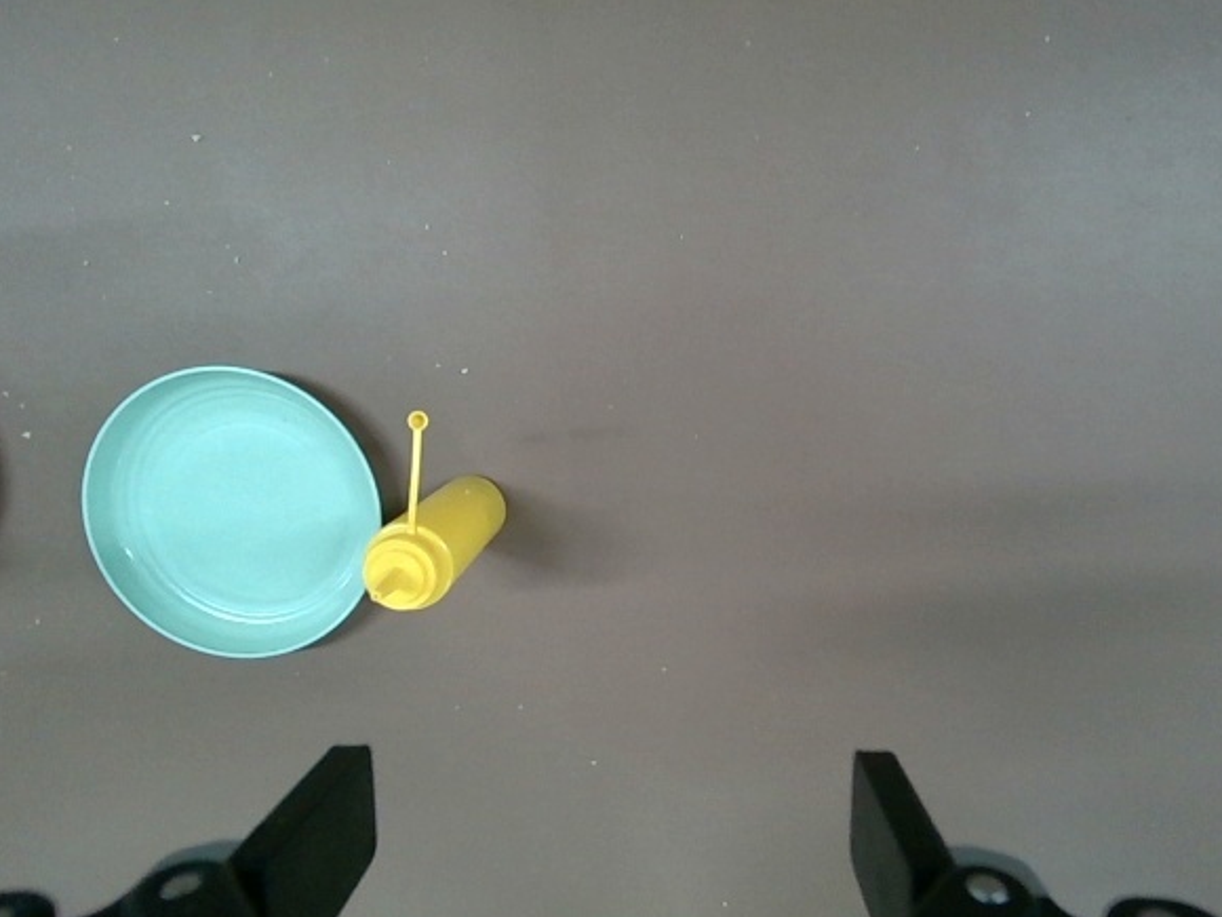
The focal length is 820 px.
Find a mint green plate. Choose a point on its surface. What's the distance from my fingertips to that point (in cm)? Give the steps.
Where the fingertips would meet: pixel (621, 768), depth ≈ 16.4 cm
Mint green plate: pixel (228, 498), depth ≈ 55.5 cm
Forward = object depth − fingertip depth = 55.5 − 16.4 = 39.1 cm
Right of the fingertips ≈ -29.5 cm
Down from the fingertips ≈ -4.1 cm
Distance = √(forward² + right² + down²) = √(39.1² + (-29.5)² + (-4.1)²) = 49.2 cm
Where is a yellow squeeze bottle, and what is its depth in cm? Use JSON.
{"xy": [424, 547], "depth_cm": 41.6}
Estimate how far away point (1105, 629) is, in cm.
57.3
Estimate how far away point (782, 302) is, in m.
0.534
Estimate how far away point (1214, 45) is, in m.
0.508
